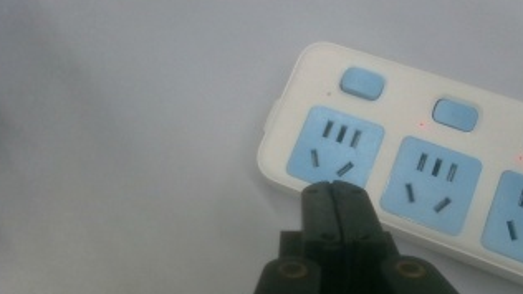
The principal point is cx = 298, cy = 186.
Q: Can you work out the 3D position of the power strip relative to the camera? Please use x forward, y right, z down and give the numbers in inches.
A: (5.7, 3.4, 0.0)
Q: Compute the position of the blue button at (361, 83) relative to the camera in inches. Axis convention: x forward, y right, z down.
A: (6.3, 1.1, -1.8)
